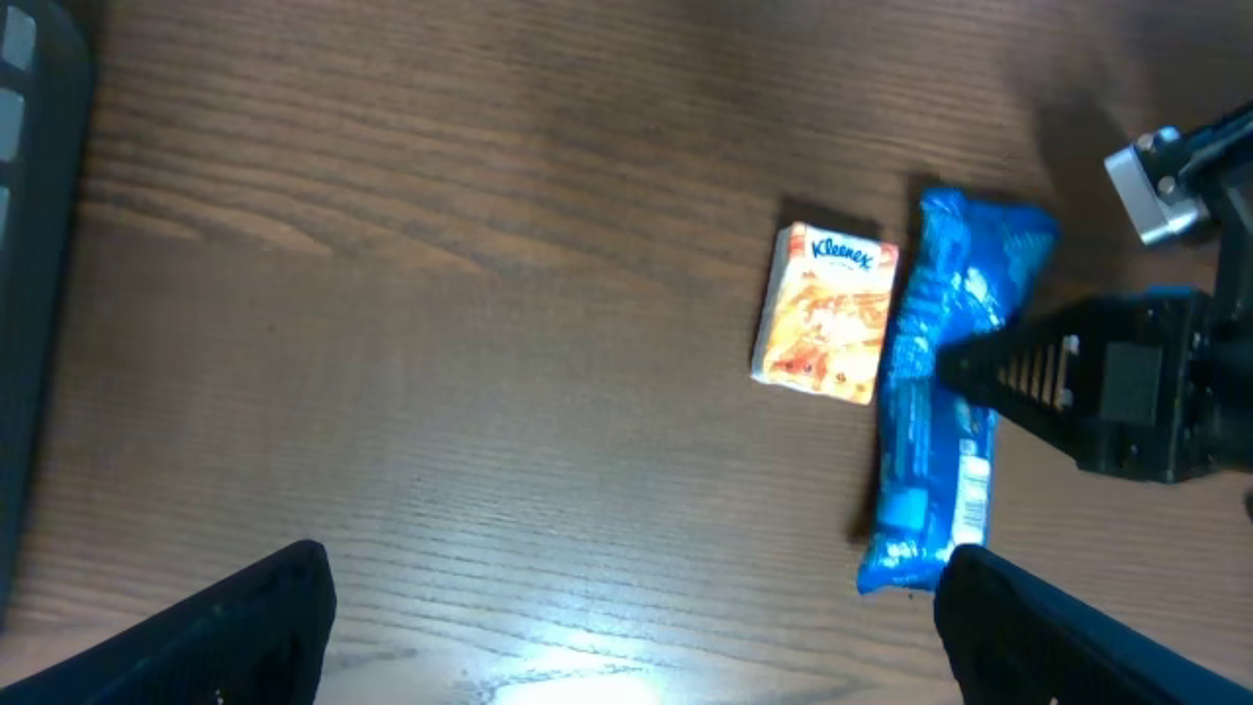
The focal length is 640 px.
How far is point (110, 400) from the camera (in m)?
0.29
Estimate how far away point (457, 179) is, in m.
0.30
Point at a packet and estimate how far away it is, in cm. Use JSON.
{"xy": [833, 271], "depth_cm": 28.2}
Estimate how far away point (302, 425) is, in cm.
29.4
